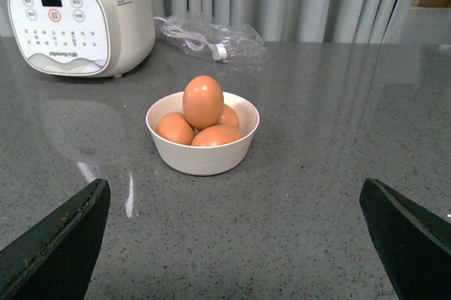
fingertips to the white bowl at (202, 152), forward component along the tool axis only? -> ~6.1 in.
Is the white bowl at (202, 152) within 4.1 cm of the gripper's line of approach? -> No.
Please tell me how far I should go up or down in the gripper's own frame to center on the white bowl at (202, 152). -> Down: 4.0 in.
